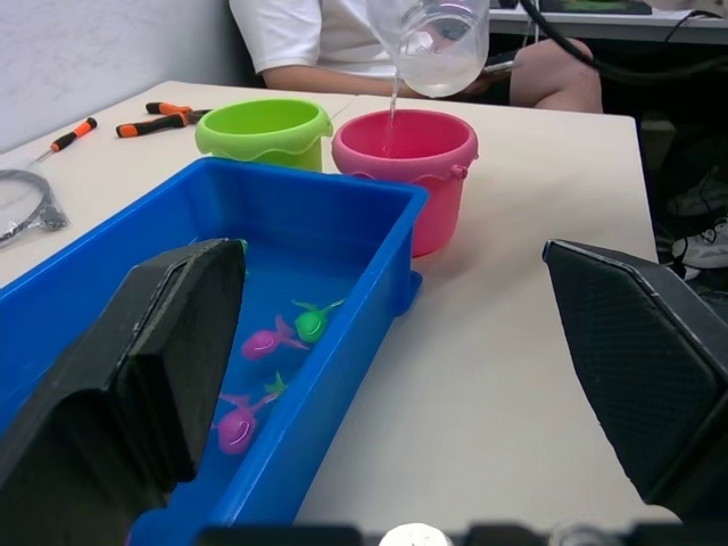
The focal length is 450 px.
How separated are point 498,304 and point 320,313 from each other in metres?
0.125

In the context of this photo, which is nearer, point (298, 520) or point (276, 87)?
point (298, 520)

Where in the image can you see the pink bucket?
[405, 147]

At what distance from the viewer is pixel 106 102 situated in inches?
28.05

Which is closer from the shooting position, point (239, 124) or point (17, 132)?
point (239, 124)

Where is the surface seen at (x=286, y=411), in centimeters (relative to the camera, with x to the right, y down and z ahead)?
(-2.8, 5.1, 16.5)

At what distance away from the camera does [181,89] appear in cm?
76.6

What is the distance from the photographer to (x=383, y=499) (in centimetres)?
20.4

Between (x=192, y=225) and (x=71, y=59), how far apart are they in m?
0.516

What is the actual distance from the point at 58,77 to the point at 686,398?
81.6 cm

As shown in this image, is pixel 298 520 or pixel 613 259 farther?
pixel 298 520

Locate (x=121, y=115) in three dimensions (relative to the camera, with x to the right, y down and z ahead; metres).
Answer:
(-0.375, -0.247, 0.683)

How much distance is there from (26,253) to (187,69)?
57.4cm

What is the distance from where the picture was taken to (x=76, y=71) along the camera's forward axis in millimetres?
659

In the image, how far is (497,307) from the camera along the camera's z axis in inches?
12.09

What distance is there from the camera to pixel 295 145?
0.344 meters

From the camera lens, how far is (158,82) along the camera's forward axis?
787 millimetres

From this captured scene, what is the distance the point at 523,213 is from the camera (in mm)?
398

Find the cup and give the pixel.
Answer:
(440, 44)
